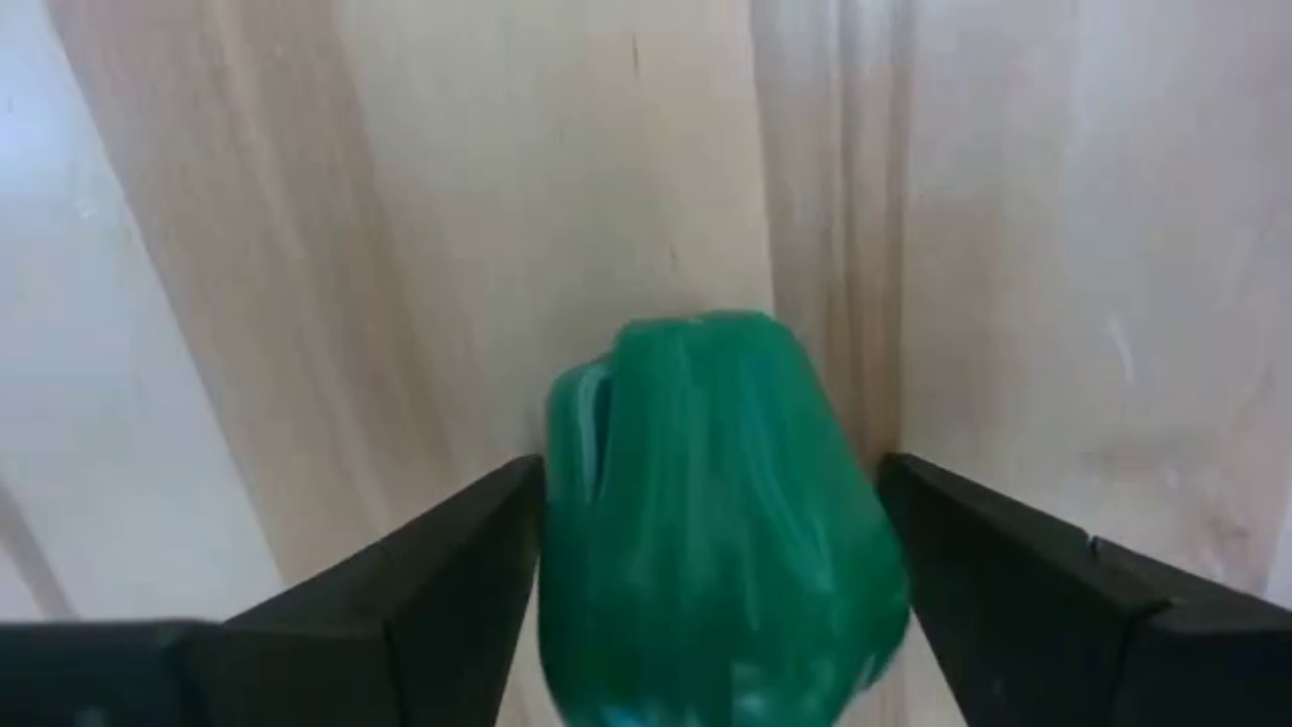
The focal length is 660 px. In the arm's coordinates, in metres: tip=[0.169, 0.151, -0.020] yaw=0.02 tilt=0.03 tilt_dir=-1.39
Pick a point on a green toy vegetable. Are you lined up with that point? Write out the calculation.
Green toy vegetable: at (717, 530)
Where the gripper would land: (711, 480)
Error right in the picture ≈ -0.002 m
Error up in the picture ≈ 0.010 m (measured in the arm's xy plane; from this camera angle, the point appears below the landing spot)
Picture right, in the arm's axes = (cos(yaw), sin(yaw)) = (cos(0.02), sin(0.02)) = (1.000, 0.020)
Picture up, in the arm's axes = (-sin(yaw), cos(yaw)) = (-0.020, 1.000)
Move = error right · picture right + error up · picture up = -0.002 · (1.000, 0.020) + 0.010 · (-0.020, 1.000) = (-0.002, 0.010) m
Target = tip + move = (0.169, 0.151) + (-0.002, 0.010) = (0.167, 0.161) m
Length of the move = √((-0.002)² + 0.010²) = 0.010 m
Lined up (within 0.02 m)? 0.010 < 0.02, so yes
